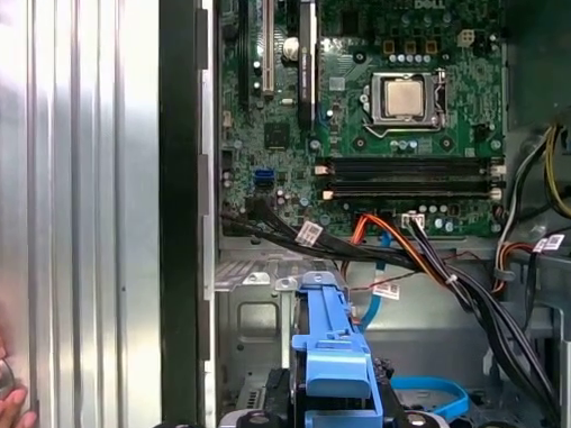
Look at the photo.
> Please report the distance between the lens and the point at column 395, row 94.
37.6 cm
> What's the camera depth reading for the point at column 147, row 187?
40.6 cm
> Guess how far the point at column 106, row 272 is from the lens.
40.8 cm
> How far away does the point at column 30, row 83 sit from the point where this was shot?
40.7 cm
> camera to the point at column 150, row 160 distance pls
40.6 cm
